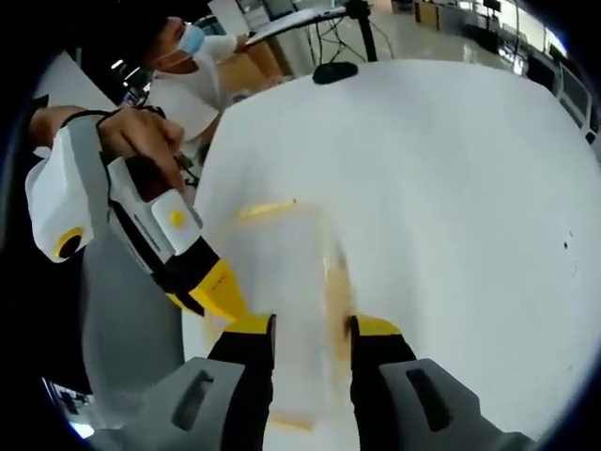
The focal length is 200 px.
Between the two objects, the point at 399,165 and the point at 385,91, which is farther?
the point at 385,91

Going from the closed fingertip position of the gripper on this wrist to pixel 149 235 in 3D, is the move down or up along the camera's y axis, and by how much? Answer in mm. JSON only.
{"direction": "up", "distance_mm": 52}

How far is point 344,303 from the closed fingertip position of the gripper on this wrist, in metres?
0.061

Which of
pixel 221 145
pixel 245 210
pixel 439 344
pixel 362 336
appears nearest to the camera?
pixel 362 336

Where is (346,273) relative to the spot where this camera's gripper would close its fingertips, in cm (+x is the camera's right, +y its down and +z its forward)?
(2.6, -1.1, 6.4)

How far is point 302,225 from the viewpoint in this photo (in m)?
0.228

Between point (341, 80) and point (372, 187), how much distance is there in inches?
11.15

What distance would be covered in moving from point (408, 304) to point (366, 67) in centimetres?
47.0

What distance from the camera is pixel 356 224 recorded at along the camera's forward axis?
0.680ft

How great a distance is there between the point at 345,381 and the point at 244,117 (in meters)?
0.487

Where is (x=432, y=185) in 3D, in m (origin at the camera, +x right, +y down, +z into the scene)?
(0.142, -0.050, 0.193)

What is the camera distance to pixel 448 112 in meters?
0.220

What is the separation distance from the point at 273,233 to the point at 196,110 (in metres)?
0.587

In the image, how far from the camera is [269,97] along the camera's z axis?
1.248 ft

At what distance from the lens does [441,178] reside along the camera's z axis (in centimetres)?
19.2

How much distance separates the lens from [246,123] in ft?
1.186

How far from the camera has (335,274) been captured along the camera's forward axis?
0.194m

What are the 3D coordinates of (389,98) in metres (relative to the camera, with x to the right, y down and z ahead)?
(0.138, -0.223, 0.266)

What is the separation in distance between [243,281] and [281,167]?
6.41 inches

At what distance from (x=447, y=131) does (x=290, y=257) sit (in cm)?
28.1

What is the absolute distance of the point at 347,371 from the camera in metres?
0.154

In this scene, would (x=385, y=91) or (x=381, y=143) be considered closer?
(x=381, y=143)

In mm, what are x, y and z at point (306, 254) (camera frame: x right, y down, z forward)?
(-2, 27, 213)

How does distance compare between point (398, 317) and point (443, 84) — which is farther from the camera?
point (443, 84)

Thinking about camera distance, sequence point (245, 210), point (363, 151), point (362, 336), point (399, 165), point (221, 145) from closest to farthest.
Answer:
1. point (362, 336)
2. point (399, 165)
3. point (363, 151)
4. point (245, 210)
5. point (221, 145)

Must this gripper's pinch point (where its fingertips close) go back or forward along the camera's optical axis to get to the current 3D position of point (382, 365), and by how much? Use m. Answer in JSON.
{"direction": "back", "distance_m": 0.067}

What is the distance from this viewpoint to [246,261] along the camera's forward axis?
0.235 m
